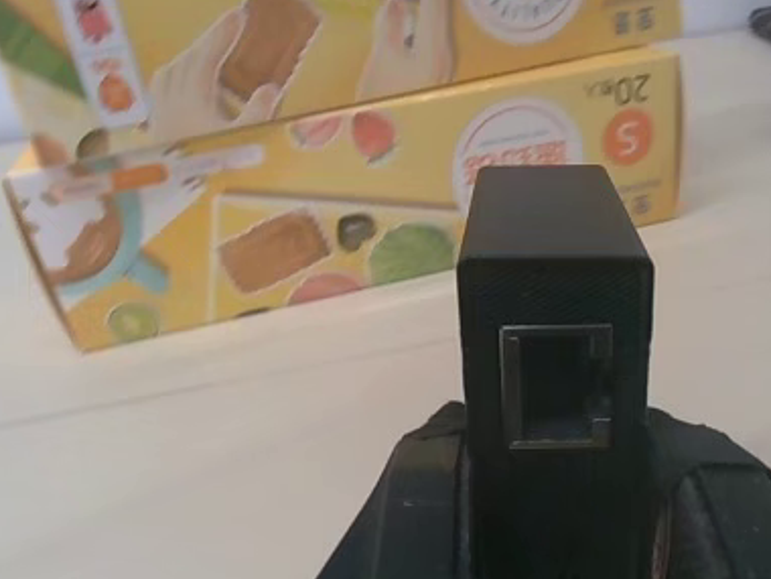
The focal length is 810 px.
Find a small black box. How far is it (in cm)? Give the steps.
Location: (554, 267)
Endpoints: (469, 430), (646, 430)
Apparent size = 646 - 469 = 177 px
Physical size ≈ 1.8 cm
Depth = focal length · physical size / apparent size = 810 · 1.8 / 177 = 8.2 cm
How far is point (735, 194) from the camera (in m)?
0.316
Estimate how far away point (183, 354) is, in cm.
24.9
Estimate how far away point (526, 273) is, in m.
0.076
